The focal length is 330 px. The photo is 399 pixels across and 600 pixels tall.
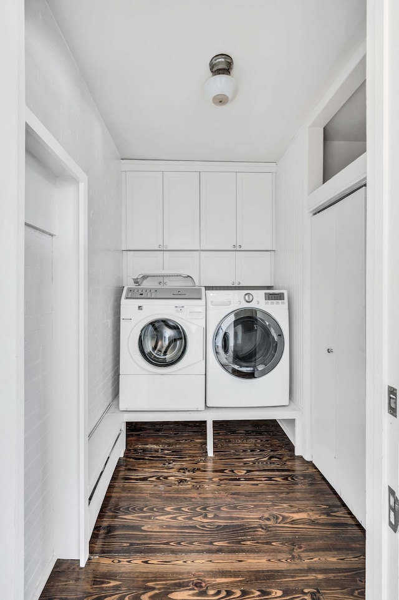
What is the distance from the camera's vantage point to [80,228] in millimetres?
1470

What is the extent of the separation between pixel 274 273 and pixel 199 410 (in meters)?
1.49

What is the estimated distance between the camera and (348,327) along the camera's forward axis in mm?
1811

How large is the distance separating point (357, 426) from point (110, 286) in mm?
1930

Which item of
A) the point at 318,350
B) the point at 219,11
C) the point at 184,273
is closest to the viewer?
the point at 219,11

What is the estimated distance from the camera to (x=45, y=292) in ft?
4.62

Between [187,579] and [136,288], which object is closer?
[187,579]

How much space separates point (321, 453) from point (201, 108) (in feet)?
7.92

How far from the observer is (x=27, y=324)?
4.09 feet

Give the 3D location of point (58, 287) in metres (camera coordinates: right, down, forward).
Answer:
(-0.63, -0.05, 1.46)

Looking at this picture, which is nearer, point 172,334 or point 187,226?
point 172,334

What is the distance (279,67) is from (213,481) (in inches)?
98.0

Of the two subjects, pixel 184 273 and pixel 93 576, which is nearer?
pixel 93 576

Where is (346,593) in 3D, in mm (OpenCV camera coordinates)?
(602, 1203, 1338)

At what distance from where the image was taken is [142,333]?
8.33 feet

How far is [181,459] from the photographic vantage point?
241 cm

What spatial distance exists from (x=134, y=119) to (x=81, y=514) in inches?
93.6

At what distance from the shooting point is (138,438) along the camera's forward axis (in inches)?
108

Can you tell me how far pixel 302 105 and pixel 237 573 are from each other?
2.63m

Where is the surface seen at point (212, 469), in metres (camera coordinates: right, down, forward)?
(0.09, 1.18, 2.27)

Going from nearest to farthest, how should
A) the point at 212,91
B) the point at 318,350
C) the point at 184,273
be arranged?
the point at 212,91 → the point at 318,350 → the point at 184,273

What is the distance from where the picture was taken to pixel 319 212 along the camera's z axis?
2.26 m

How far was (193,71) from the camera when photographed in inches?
70.2
